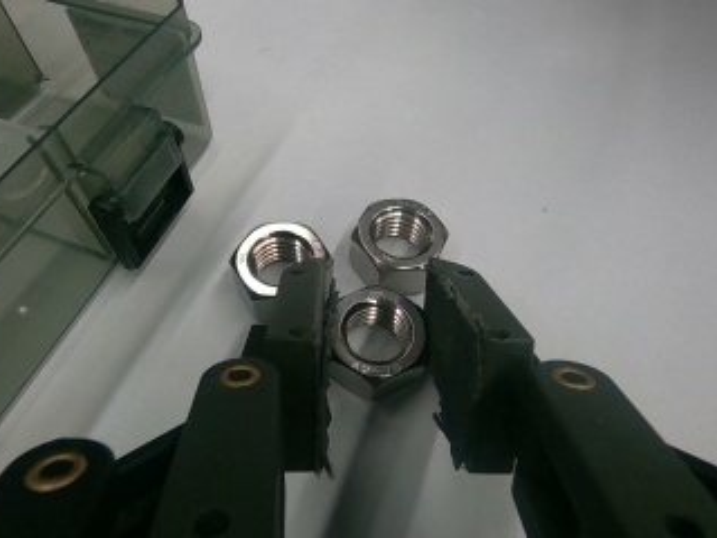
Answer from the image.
Looking at this photo, what's the depth of the spot at pixel (x=583, y=429), in inches? No need to be exact.
Approximately 2 in.

The spot at pixel (x=435, y=97) is it farther from camera than the spot at pixel (x=368, y=272)?
Yep.

Measure the straight-line distance from the spot at pixel (x=368, y=272) to the spot at pixel (x=435, y=97). I need it in inches. No need to be exact.
Approximately 3 in.

